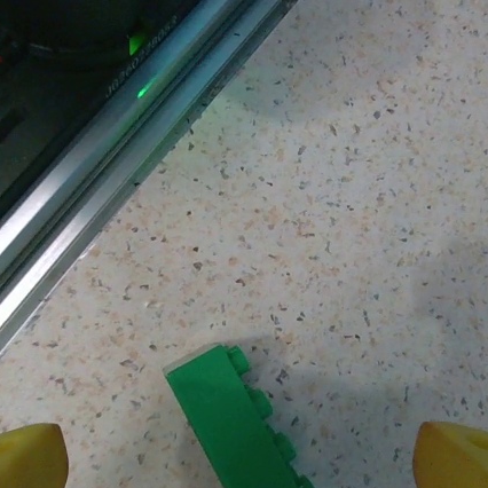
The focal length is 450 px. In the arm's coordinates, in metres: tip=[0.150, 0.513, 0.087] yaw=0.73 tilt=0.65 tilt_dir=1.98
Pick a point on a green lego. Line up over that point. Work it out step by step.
Green lego: pixel (250, 457)
Going straight down, the gripper lands at: (200, 412)
Error right in the image ≈ 0.015 m
Error up in the image ≈ -0.015 m
Image right, in the arm's axes = (cos(yaw), sin(yaw)) = (cos(0.73), sin(0.73)) = (0.745, 0.667)
Image up, in the arm's axes = (-sin(yaw), cos(yaw)) = (-0.667, 0.745)
Move = error right × image right + error up × image up = 0.015 × (0.745, 0.667) + (-0.015) × (-0.667, 0.745) = (0.021, -0.001) m
Target = tip + move = (0.150, 0.513) + (0.021, -0.001) = (0.171, 0.512) m
Length of the move = √(0.021² + (-0.001)²) = 0.021 m
Lined up before the move (within 0.02 m)? 0.021 ≥ 0.02, so no
